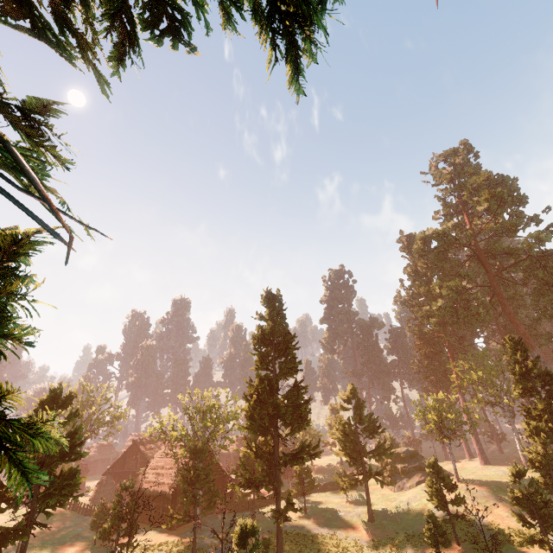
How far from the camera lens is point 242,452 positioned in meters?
25.8

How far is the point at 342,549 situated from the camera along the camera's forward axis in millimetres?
25859

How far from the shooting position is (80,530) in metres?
31.8

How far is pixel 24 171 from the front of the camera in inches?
41.2

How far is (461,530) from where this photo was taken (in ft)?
82.0

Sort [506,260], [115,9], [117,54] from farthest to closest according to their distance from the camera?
1. [506,260]
2. [117,54]
3. [115,9]

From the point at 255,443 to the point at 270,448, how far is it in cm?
186

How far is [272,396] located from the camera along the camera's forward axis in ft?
88.8

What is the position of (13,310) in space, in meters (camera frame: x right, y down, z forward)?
(-2.46, 0.32, 2.59)

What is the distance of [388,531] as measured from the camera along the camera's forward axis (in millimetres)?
28125

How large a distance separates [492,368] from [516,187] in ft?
96.5

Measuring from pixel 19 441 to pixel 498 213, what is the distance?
5790 centimetres

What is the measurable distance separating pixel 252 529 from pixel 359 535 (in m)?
20.8

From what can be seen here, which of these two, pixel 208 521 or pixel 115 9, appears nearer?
pixel 115 9

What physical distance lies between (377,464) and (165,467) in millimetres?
40839

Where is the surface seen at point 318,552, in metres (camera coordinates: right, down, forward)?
(3.89, 25.65, 25.69)

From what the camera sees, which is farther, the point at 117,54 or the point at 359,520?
the point at 359,520

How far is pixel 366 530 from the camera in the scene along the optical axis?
1134 inches

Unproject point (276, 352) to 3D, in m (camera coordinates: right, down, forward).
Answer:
(-0.05, 8.15, 29.81)

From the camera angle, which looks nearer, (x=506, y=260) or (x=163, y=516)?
(x=163, y=516)

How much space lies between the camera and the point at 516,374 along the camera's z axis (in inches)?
1063

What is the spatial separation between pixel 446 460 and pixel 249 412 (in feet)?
180

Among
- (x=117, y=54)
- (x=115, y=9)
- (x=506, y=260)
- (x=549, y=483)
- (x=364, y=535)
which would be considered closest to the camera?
(x=115, y=9)
